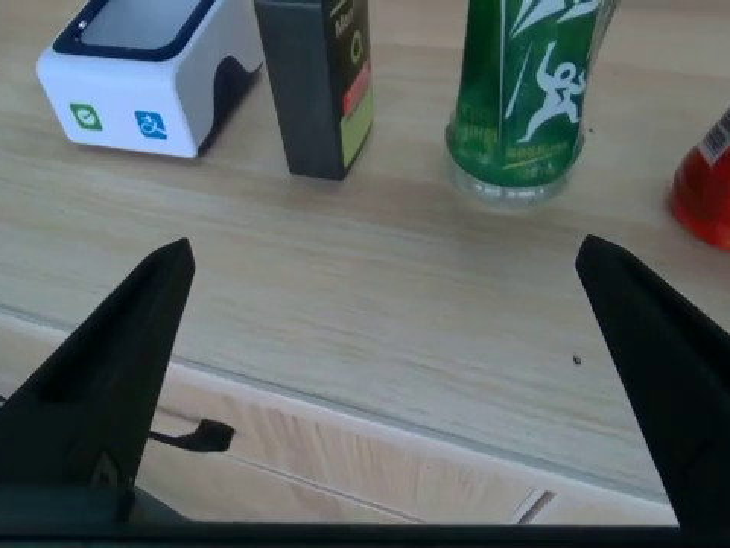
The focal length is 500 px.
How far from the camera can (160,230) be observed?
26.8 cm

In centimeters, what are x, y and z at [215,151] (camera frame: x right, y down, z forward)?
(-9.1, -7.4, 29.9)

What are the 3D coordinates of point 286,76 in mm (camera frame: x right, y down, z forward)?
(-37, -93, 234)

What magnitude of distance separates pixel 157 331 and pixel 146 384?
1.1 centimetres

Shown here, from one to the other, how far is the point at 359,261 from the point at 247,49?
0.591 ft

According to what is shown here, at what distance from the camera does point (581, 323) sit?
222 millimetres

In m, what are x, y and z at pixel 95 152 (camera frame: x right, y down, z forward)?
(-0.170, -0.076, 0.309)

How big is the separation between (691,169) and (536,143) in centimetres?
7.4

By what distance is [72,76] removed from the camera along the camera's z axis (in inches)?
10.31

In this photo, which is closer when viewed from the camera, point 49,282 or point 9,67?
point 49,282

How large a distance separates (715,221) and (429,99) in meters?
0.168

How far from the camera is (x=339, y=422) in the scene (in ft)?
0.698

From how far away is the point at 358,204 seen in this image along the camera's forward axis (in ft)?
0.878

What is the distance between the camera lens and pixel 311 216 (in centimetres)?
26.5

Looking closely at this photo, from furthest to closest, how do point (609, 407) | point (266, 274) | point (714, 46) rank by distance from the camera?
point (714, 46) → point (266, 274) → point (609, 407)

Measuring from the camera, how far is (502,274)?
238mm

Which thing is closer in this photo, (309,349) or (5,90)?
(309,349)

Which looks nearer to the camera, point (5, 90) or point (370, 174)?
point (370, 174)

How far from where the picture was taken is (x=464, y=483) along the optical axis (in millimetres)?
237

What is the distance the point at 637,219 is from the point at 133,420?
0.246m

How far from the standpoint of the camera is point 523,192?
24.0 cm

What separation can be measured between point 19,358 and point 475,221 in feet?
0.916

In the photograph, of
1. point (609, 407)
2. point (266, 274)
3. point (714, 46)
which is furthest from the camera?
point (714, 46)
